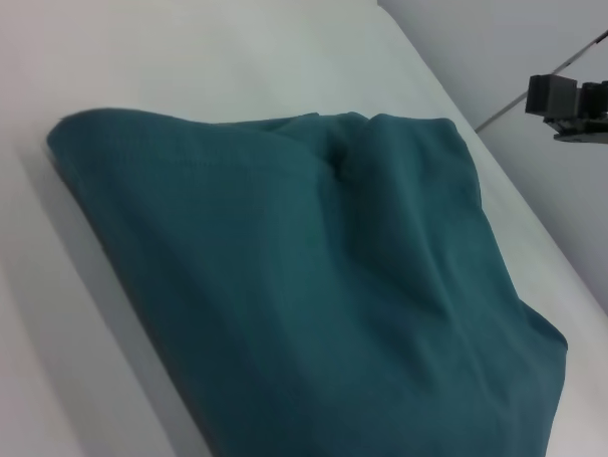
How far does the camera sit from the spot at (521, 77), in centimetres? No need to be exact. ~76cm
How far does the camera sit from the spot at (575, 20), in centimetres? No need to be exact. ~72cm
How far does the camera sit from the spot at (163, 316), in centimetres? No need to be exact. ~22cm
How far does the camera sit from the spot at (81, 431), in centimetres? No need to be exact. ~18cm
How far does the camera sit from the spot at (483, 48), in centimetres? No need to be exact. ~78cm
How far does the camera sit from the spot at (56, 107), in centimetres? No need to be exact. ~25cm
